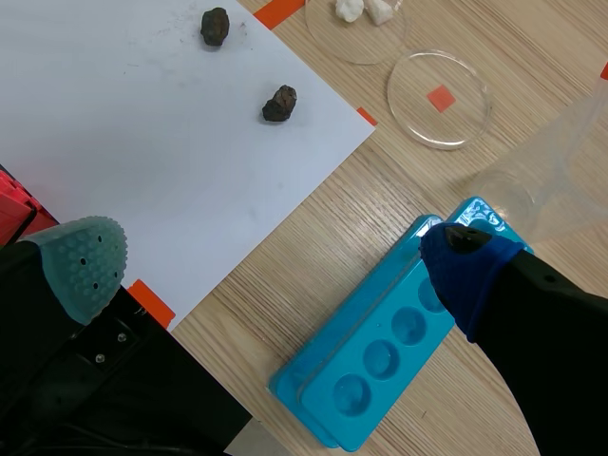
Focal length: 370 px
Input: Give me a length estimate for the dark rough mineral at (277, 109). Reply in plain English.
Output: Around 1.1 in long.
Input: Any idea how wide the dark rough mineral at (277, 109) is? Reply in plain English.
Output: I'd say 0.7 in.
